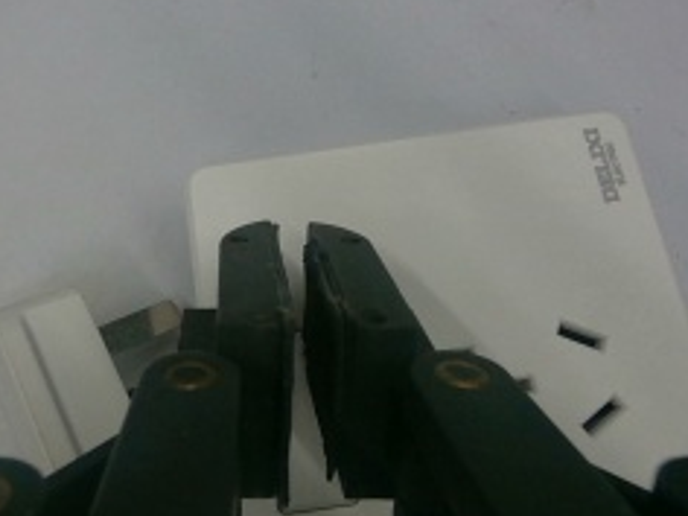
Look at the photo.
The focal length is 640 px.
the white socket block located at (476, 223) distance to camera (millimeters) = 120
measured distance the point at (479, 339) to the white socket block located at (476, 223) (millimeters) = 21
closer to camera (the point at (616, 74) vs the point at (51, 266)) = point at (51, 266)
